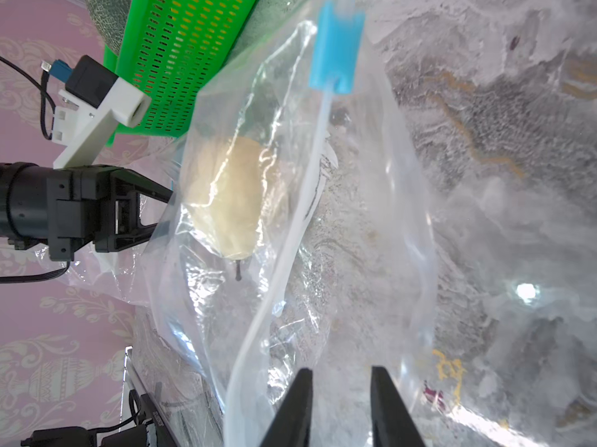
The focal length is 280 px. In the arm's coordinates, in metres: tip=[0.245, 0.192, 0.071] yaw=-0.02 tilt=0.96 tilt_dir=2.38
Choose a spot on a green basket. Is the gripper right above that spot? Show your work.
Green basket: at (187, 17)
Where the gripper would land: (433, 347)
Gap right in the picture ≈ -0.210 m
Gap up in the picture ≈ 0.259 m
Picture right, in the arm's axes = (cos(yaw), sin(yaw)) = (cos(-0.02), sin(-0.02)) = (1.000, -0.020)
Picture up, in the arm's axes = (-sin(yaw), cos(yaw)) = (0.020, 1.000)
Move = gap right · picture right + gap up · picture up = -0.210 · (1.000, -0.020) + 0.259 · (0.020, 1.000) = (-0.205, 0.263) m
New position = tip + move = (0.245, 0.192) + (-0.205, 0.263) = (0.040, 0.455) m
Length of the move = √((-0.205)² + 0.263²) = 0.333 m
Lined up (within 0.02 m)? 0.333 ≥ 0.02, so no
